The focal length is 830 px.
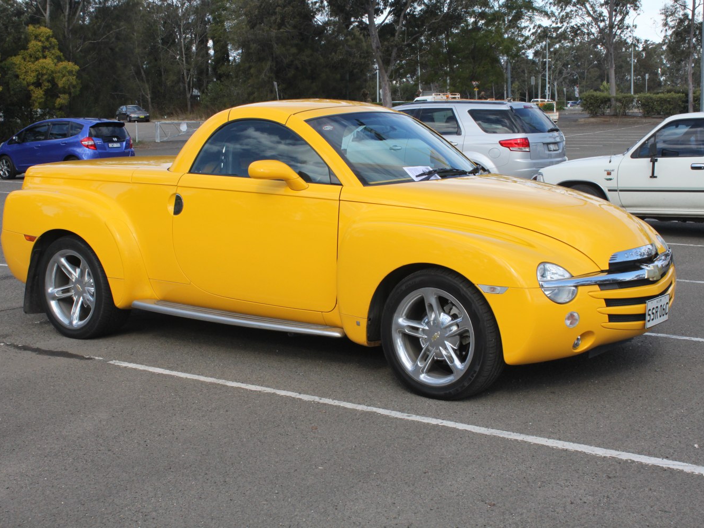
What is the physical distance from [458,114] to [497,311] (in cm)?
993

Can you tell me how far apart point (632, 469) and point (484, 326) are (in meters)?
1.10

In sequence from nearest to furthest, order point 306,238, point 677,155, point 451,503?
point 451,503, point 306,238, point 677,155

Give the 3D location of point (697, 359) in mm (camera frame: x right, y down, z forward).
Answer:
(2300, 638, 5574)

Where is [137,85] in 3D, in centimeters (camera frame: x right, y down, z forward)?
(-2010, -1672, 7764)

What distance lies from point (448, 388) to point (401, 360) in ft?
1.10

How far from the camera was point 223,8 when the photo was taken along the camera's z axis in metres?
76.7

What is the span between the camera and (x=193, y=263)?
226 inches

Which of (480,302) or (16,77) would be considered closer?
(480,302)

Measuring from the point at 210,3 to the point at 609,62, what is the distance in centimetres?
3686

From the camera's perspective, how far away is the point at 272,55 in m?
57.2

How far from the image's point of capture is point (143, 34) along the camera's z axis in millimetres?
79396

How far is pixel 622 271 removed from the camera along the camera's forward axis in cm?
478

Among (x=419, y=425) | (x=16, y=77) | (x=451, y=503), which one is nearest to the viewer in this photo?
(x=451, y=503)

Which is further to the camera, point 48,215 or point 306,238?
point 48,215

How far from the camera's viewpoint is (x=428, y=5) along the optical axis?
1968 inches

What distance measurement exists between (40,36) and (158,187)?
110 feet

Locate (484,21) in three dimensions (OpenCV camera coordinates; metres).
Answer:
(8.63, -15.84, 54.57)

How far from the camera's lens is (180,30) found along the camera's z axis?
7938 centimetres

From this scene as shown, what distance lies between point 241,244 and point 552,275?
81.7 inches

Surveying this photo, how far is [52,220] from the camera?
6.32 m

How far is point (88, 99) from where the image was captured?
41.3 meters

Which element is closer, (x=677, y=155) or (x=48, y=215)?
(x=48, y=215)
